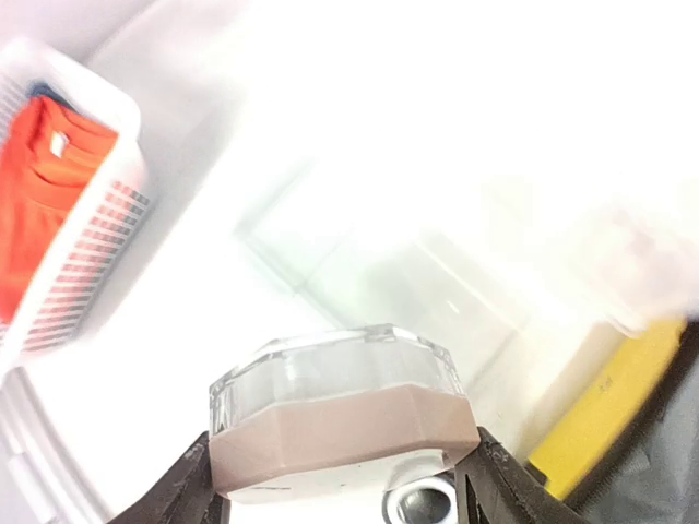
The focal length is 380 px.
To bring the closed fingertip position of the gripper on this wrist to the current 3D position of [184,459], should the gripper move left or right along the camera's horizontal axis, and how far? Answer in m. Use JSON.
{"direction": "left", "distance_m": 0.038}

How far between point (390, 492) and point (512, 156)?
269mm

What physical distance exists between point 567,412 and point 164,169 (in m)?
0.401

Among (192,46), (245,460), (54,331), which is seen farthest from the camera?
(192,46)

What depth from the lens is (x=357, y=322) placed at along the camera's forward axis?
26.9cm

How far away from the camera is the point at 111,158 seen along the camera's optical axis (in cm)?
20.6

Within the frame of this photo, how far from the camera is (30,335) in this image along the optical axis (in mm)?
217

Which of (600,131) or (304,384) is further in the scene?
(600,131)

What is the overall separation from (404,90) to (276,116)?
0.383 ft

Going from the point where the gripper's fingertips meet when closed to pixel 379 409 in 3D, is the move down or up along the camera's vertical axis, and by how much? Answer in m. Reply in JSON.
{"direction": "up", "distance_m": 0.022}

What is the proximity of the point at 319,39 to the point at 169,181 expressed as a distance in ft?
0.665

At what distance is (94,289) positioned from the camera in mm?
287

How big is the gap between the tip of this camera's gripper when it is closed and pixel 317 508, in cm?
20.0

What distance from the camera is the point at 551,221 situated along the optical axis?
0.268 metres

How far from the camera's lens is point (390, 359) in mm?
80

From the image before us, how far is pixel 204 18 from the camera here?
0.365 metres

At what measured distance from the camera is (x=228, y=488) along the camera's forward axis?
7.2 cm

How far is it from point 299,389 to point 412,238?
21.8 centimetres

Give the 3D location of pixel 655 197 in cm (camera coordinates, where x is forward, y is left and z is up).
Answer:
(26.0, -29.1, 6.1)

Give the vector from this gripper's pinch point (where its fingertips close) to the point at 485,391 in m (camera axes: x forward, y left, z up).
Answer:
(0.154, -0.103, -0.041)

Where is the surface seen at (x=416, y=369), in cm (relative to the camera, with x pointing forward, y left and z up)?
(8.2, -1.7, -2.4)

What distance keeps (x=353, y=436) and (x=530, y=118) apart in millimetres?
321

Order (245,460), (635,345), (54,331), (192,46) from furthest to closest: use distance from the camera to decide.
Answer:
(192,46) → (54,331) → (635,345) → (245,460)

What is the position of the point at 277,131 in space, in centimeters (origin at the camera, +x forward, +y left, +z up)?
(31.2, 5.6, 11.5)

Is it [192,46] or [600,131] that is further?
[192,46]

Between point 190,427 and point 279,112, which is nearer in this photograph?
point 190,427

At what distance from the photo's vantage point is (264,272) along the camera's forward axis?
28.6 centimetres
